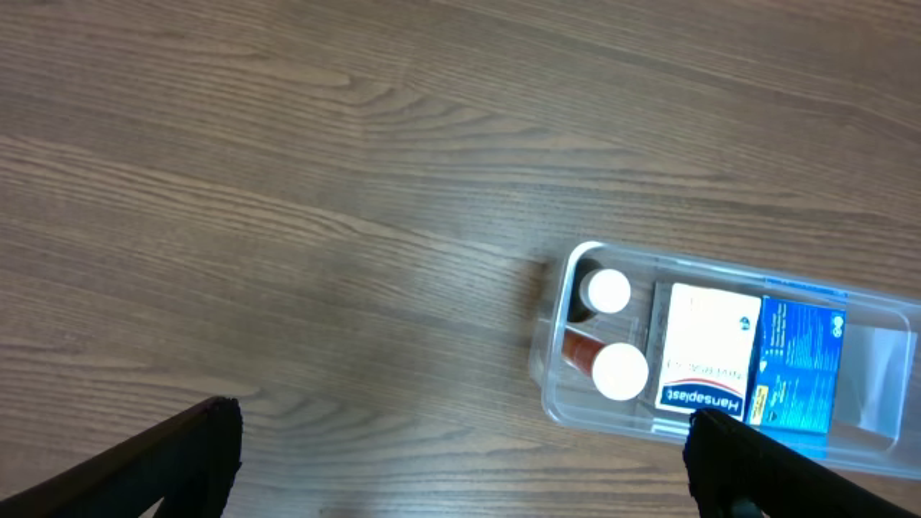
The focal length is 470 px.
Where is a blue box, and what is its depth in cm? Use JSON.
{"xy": [797, 357], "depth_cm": 40.2}
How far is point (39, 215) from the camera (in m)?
0.385
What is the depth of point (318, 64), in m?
0.414
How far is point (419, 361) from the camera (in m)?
0.411
